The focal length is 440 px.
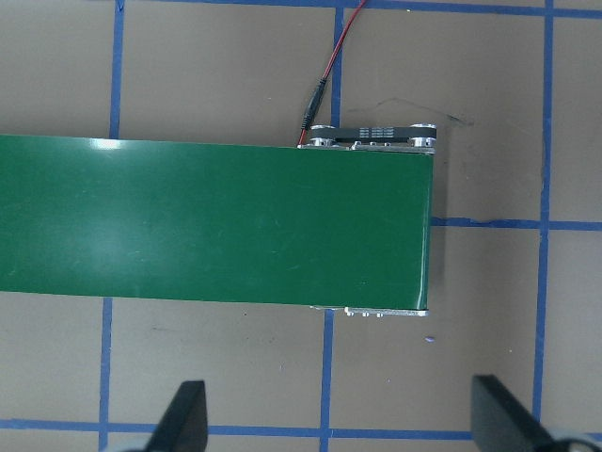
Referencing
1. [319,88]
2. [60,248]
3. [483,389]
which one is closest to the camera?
[483,389]

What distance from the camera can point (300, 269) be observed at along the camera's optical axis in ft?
1.35

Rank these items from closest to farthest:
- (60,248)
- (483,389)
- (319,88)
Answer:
(483,389), (60,248), (319,88)

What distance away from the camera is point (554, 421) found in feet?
1.60

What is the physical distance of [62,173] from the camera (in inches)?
16.04

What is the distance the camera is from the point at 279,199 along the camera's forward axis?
411 mm

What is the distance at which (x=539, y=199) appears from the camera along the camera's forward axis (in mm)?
485

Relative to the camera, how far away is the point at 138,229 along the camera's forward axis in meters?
0.41

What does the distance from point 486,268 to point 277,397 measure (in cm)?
27.2

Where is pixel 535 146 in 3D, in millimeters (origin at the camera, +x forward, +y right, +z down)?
(484, 257, -88)

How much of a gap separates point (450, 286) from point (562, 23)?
0.32 m

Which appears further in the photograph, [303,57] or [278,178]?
[303,57]

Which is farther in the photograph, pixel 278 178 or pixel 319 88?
pixel 319 88

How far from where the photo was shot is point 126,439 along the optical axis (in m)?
0.48

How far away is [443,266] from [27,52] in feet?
1.68

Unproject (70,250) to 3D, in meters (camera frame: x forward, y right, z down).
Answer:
(0.408, -0.220, 0.023)

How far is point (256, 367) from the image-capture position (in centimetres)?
48.0

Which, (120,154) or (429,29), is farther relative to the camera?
(429,29)

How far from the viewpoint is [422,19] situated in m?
0.48

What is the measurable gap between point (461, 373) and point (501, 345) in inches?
2.17

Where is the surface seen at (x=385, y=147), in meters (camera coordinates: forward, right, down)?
(0.415, 0.077, -0.075)

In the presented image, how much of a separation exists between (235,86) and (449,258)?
30.3 cm

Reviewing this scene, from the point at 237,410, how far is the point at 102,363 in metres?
0.16
